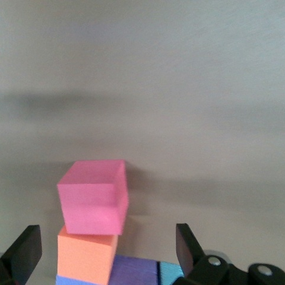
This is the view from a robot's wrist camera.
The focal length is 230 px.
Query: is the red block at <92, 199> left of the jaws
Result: Yes.
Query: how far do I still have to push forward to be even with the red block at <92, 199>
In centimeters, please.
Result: 6.0 centimeters from the fingertips.
